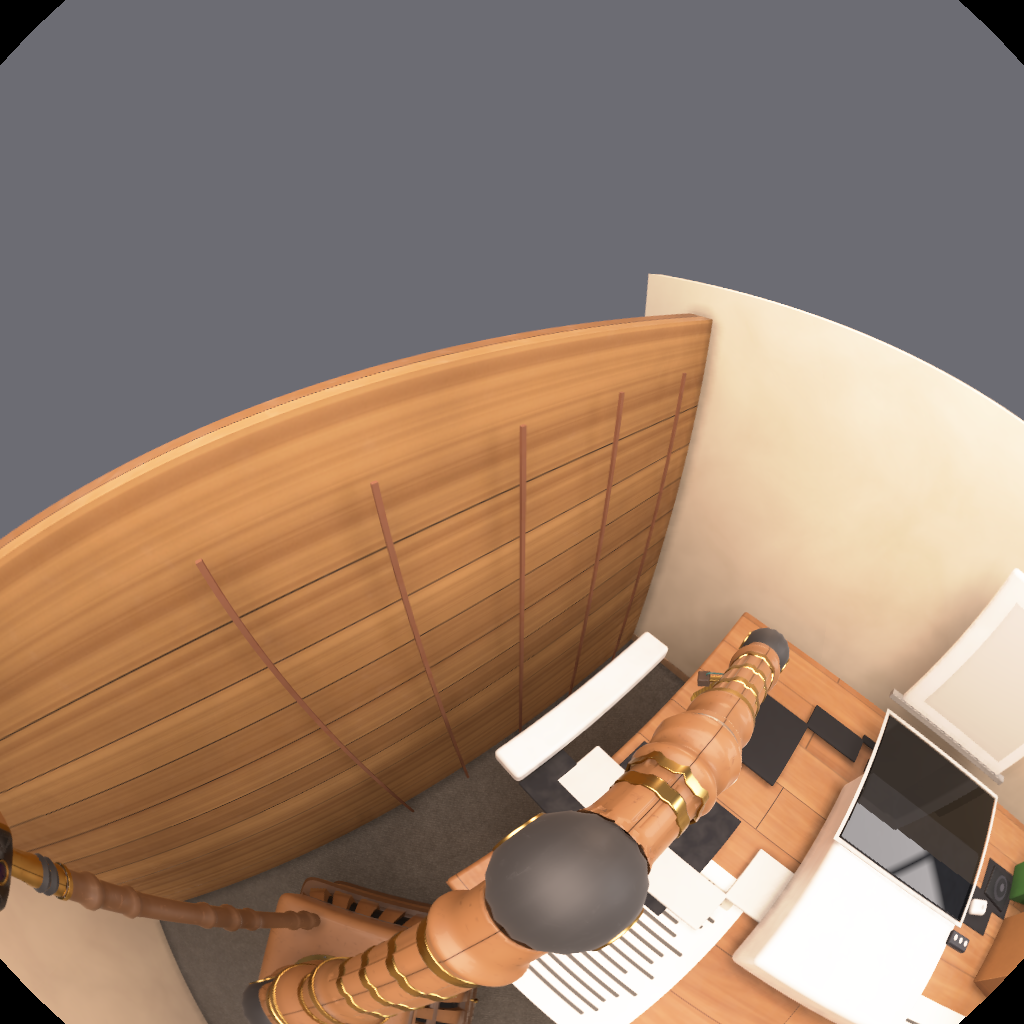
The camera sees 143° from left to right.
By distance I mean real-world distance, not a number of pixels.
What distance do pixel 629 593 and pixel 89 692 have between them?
5.604 feet

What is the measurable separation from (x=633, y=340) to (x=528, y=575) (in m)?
0.626

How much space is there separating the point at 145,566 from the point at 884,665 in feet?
6.082

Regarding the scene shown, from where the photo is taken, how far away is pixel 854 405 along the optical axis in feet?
2.572

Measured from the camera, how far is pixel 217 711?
589 mm

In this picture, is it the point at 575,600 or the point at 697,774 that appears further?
the point at 575,600

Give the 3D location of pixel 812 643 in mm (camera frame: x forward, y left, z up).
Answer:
(1118, -1057, -462)

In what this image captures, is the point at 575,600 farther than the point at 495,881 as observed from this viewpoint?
Yes

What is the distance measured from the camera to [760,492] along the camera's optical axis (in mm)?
1134

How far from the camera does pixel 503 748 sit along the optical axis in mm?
836

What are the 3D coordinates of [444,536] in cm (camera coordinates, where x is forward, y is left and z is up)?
(77.4, 12.9, -4.7)

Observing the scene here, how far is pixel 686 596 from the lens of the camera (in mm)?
1566

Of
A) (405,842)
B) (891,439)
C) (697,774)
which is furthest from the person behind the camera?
(405,842)

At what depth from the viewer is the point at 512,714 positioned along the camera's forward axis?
4.828ft

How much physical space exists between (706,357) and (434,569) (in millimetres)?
1004

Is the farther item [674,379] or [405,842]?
[405,842]

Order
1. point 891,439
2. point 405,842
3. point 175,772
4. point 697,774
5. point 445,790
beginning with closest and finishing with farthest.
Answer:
point 697,774, point 175,772, point 891,439, point 405,842, point 445,790

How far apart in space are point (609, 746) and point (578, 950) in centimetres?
157.8

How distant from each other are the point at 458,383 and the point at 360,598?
421 millimetres

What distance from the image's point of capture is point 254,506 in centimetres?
49.9

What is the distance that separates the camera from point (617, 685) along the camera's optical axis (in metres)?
0.960

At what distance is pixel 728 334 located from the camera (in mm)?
1011

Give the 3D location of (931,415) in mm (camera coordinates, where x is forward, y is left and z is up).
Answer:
(605, -1030, 237)
